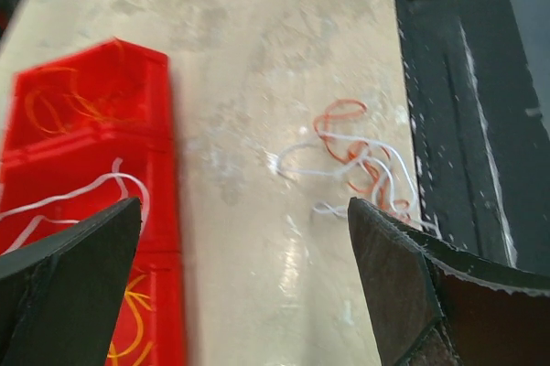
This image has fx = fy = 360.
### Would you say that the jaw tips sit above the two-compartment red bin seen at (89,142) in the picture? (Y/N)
N

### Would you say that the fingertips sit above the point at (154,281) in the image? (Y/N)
Y

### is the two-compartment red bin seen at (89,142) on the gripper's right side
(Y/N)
N

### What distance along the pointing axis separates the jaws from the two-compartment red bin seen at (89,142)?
16.0 cm

